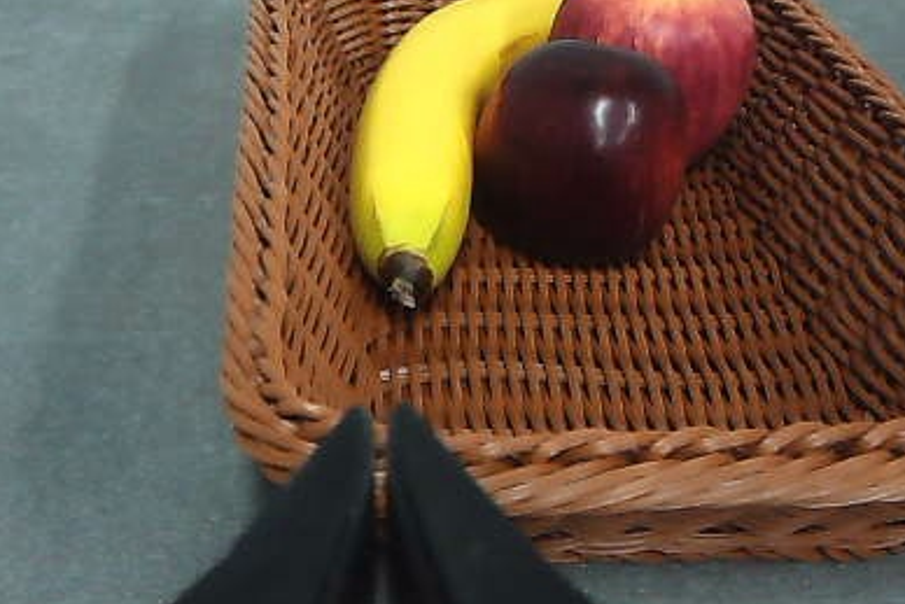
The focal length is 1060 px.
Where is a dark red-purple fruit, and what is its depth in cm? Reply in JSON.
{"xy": [579, 150], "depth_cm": 30.2}
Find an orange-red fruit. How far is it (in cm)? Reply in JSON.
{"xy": [668, 19], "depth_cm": 33.8}
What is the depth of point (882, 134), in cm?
30.9
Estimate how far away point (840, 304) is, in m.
0.30
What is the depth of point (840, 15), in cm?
53.1
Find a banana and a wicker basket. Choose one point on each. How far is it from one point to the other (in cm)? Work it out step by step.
Banana: at (423, 124), depth ~ 32.3 cm
Wicker basket: at (316, 322), depth ~ 24.9 cm
Difference in the image plane ~ 5.8 cm
Depth difference = 32.3 - 24.9 = 7.4 cm
Straight-line distance = sqrt(difference in the image plane**2 + depth difference**2) = sqrt(5.8**2 + 7.4**2) = 9.4 cm
